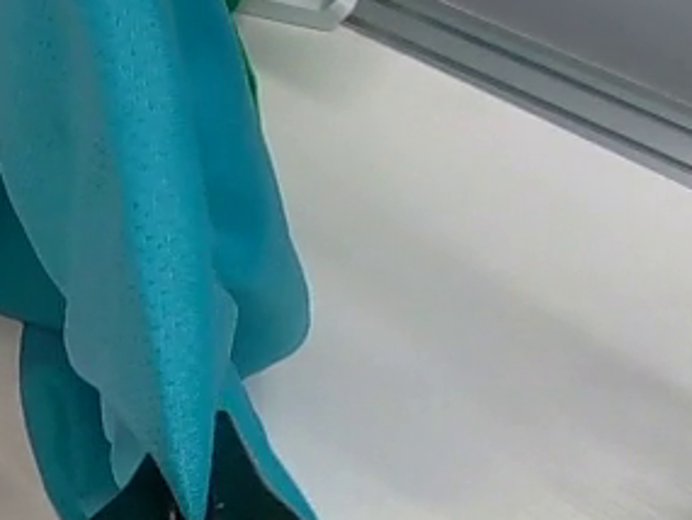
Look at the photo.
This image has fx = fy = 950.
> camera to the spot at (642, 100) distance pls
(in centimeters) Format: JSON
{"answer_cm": 71.1}
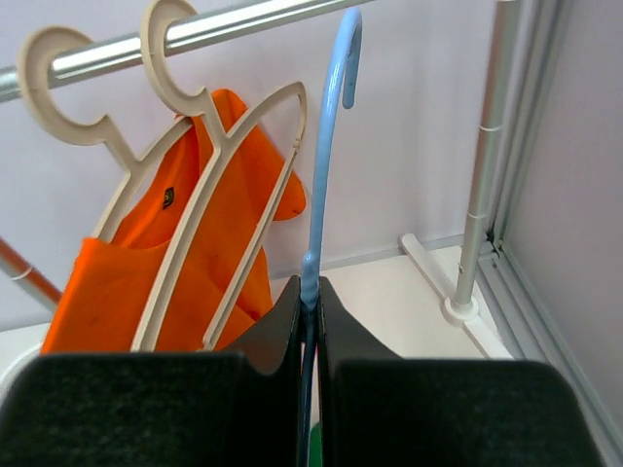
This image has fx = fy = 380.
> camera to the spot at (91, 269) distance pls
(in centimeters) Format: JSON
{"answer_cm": 27.9}
